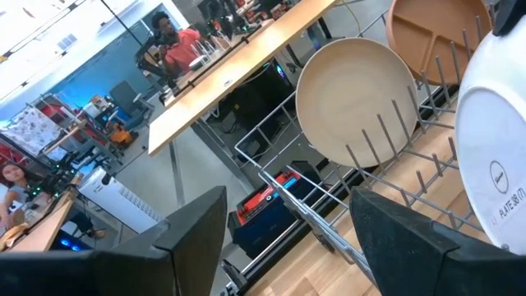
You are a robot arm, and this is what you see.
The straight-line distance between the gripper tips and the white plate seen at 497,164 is 17.6 centimeters.
